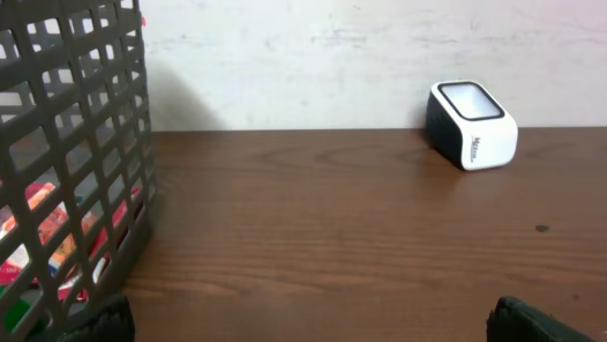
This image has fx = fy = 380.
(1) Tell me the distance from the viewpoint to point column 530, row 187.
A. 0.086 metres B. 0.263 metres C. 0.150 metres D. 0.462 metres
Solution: D. 0.462 metres
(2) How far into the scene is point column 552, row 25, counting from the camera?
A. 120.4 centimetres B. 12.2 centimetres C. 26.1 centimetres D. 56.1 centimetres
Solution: D. 56.1 centimetres
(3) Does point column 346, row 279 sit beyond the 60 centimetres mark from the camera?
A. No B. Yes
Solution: A. No
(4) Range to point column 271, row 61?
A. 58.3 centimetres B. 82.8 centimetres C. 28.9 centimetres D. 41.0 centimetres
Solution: A. 58.3 centimetres
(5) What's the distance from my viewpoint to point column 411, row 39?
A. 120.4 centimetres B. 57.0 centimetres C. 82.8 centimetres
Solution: B. 57.0 centimetres
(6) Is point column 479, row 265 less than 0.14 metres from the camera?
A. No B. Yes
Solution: A. No
